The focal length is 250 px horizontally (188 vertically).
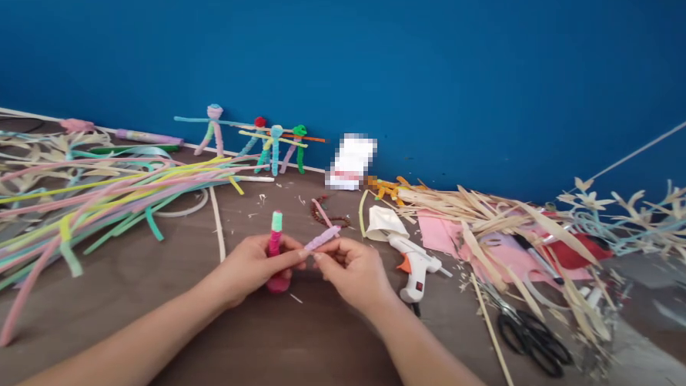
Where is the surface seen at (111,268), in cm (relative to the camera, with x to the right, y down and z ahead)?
(-27.1, 11.4, 31.7)

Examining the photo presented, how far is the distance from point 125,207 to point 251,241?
18.4 cm

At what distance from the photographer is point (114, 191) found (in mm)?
334

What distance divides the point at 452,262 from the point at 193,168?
499 millimetres

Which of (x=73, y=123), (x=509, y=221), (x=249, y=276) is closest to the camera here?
(x=249, y=276)

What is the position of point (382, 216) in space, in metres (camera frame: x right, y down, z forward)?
(0.074, 0.055, 0.476)

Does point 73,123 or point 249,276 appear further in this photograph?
point 73,123

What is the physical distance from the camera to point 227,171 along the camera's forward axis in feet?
1.425

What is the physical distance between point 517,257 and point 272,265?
0.484 metres

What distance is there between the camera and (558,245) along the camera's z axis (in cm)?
55.6

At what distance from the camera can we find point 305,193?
504 millimetres

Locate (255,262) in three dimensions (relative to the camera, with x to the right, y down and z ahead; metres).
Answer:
(-0.092, 0.095, 0.284)

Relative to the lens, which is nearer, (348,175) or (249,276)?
(249,276)

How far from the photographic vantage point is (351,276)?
29.5 cm

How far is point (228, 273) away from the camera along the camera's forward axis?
0.270 m

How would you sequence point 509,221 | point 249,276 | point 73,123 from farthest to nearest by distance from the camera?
1. point 509,221
2. point 73,123
3. point 249,276

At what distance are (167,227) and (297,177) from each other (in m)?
0.250

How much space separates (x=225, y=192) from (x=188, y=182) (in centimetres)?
6.3

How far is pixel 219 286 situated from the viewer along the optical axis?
10.30 inches

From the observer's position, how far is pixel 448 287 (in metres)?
0.443

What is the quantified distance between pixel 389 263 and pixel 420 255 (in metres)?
0.054

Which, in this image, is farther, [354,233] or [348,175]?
[348,175]

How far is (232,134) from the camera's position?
0.461m
